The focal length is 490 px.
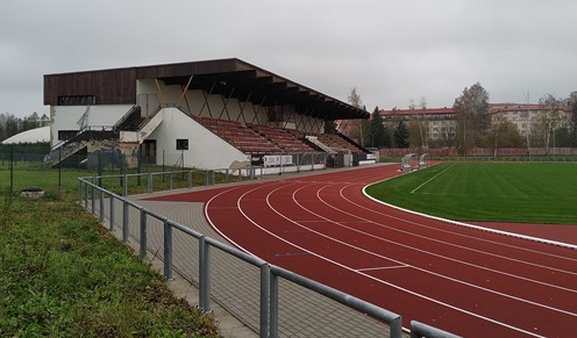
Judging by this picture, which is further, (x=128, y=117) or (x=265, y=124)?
(x=265, y=124)

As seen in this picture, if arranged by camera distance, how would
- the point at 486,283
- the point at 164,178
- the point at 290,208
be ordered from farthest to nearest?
the point at 164,178
the point at 290,208
the point at 486,283

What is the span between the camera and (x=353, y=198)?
2305 centimetres

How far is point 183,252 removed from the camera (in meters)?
9.78

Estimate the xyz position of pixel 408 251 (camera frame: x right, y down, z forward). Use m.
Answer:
(2.66, 1.82, 10.75)

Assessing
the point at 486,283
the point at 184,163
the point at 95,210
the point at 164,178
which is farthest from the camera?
the point at 184,163

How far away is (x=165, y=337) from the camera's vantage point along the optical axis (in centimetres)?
505

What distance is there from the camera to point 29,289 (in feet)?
21.0

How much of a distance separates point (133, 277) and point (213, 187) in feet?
69.1

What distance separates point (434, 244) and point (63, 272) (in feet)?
26.0

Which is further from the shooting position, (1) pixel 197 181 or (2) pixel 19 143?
(2) pixel 19 143

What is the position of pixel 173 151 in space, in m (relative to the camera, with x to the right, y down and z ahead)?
(-9.62, -1.48, 41.36)

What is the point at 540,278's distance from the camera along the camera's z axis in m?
8.52

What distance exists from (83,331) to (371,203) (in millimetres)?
16324

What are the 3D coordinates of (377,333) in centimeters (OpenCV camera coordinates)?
(100, 185, 551)

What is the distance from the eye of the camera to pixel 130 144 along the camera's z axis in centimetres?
3925

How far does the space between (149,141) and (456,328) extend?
39233 mm

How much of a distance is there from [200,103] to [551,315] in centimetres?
4283

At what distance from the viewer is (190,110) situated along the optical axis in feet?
149

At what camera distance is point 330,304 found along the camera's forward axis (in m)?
6.59

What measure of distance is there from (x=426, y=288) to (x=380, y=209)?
10.5 m

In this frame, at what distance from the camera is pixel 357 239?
12172 millimetres

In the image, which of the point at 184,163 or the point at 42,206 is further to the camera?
the point at 184,163
